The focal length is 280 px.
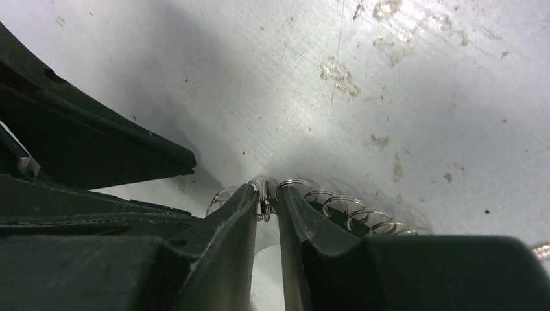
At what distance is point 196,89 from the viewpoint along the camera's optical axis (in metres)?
0.16

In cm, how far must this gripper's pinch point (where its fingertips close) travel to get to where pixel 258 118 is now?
3.8

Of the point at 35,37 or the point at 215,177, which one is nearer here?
the point at 215,177

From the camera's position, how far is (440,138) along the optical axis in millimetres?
119

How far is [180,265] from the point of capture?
1.72 inches

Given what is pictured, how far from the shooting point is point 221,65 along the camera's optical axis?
152 millimetres

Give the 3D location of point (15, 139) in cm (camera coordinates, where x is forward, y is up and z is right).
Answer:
(13.1, 0.7, -12.1)

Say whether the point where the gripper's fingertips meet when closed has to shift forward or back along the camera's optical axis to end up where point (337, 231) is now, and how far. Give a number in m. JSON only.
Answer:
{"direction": "back", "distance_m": 0.067}

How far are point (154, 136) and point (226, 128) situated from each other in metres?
0.04

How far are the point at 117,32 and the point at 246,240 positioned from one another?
0.510ft

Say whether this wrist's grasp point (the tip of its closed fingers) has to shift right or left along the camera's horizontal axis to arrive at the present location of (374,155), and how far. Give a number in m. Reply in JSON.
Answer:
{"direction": "right", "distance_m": 0.051}

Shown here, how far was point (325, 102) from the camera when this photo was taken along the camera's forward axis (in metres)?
0.14

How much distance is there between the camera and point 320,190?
148mm

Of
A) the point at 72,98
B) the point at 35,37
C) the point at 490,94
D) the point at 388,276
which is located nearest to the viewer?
the point at 388,276

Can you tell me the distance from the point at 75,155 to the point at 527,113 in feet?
0.66

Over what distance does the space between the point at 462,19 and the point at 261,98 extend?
0.09m

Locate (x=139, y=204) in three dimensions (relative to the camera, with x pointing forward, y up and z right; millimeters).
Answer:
(121, -21, -57)

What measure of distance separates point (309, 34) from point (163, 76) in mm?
93

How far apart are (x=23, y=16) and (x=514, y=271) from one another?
11.89 inches

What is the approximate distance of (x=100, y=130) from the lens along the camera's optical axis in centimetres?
13.6

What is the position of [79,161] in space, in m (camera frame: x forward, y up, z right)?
(0.145, -0.003, -0.100)

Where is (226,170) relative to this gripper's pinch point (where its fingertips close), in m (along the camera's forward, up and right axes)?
(0.021, 0.009, -0.025)

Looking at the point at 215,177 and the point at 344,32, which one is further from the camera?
the point at 215,177

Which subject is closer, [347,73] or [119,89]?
[347,73]

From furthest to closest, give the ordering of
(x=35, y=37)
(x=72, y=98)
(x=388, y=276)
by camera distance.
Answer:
1. (x=35, y=37)
2. (x=72, y=98)
3. (x=388, y=276)

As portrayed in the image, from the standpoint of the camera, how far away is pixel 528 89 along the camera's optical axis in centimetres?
10.3

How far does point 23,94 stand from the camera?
0.377 ft
